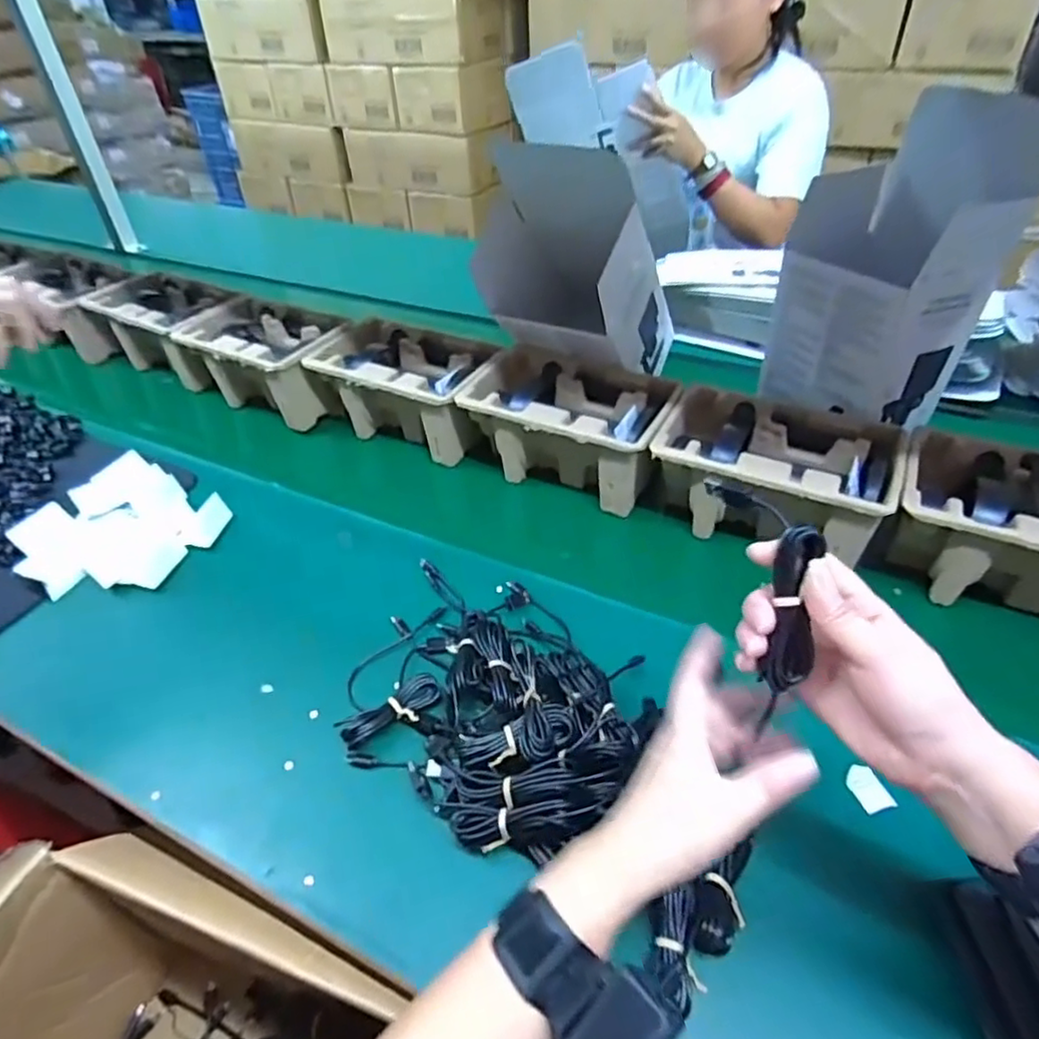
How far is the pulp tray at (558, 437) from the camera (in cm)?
75.6
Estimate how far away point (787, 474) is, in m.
0.621
